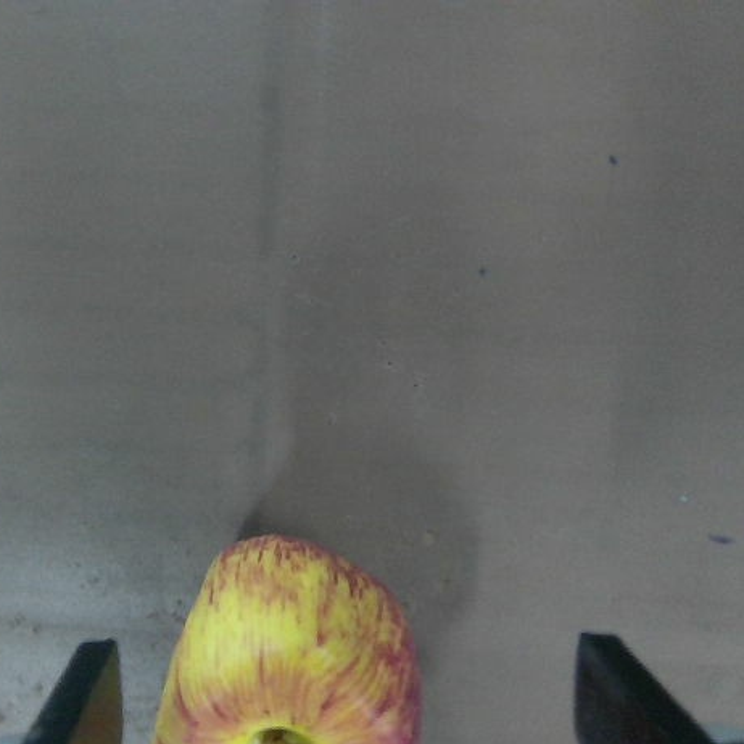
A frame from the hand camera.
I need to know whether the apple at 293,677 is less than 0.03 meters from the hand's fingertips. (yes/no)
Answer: no
